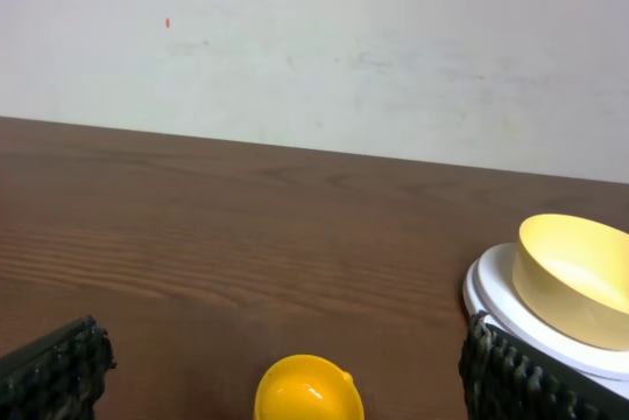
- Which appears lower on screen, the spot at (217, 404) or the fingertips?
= the spot at (217, 404)
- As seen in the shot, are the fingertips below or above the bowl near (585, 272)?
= below
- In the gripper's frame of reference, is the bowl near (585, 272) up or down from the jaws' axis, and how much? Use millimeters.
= down by 117
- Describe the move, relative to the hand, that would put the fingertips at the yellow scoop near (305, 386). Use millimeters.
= right by 11, down by 131, forward by 94
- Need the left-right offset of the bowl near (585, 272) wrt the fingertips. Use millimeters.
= right by 254
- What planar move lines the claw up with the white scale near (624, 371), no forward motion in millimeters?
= right by 231, down by 140
